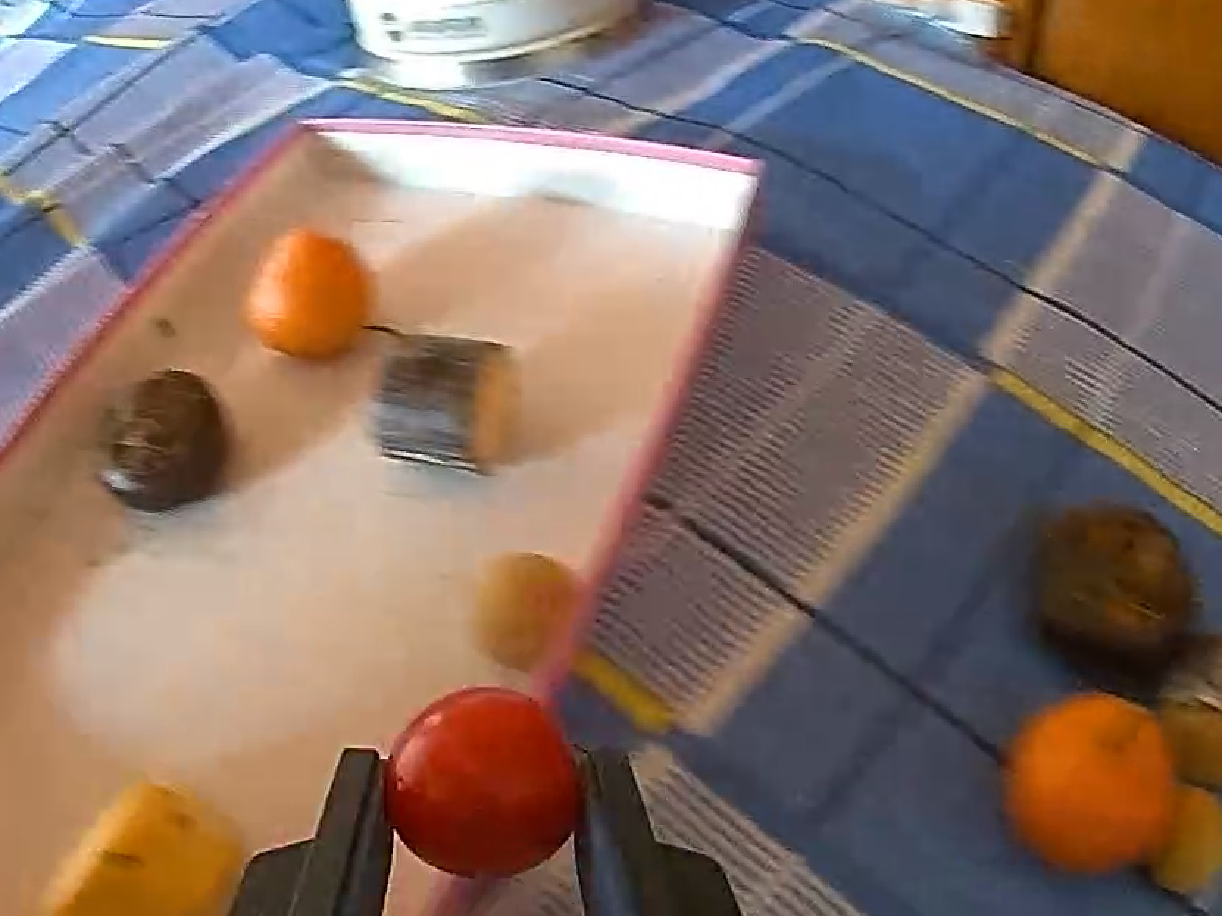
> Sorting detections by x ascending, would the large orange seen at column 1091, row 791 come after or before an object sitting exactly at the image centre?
after
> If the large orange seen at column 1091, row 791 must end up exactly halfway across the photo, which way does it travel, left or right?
left
